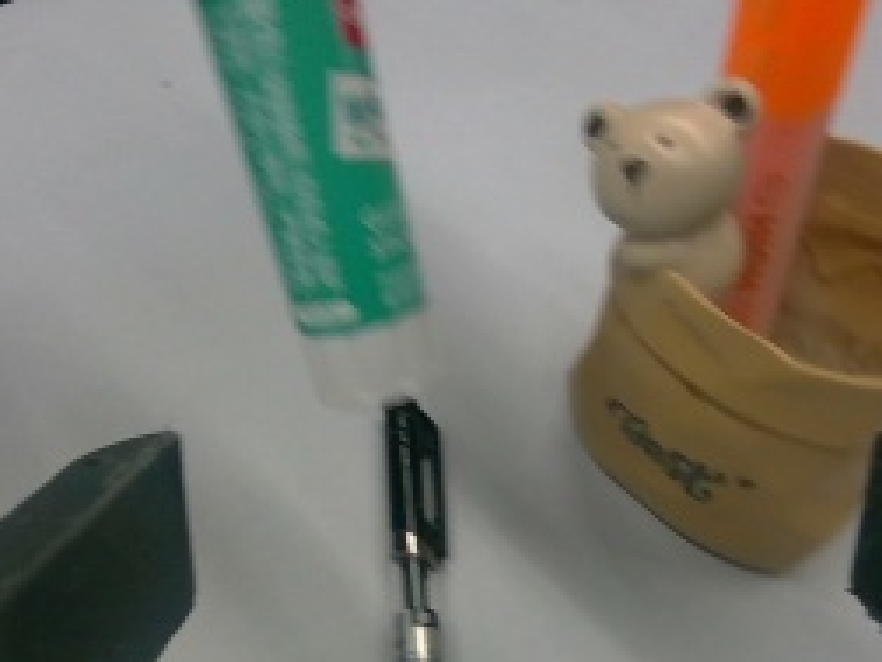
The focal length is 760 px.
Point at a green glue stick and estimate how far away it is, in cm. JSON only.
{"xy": [288, 43], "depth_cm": 11.4}
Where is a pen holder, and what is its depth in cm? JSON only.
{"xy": [733, 418], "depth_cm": 15.0}
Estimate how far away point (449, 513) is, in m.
0.206
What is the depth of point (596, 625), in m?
0.185
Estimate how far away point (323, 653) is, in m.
0.185
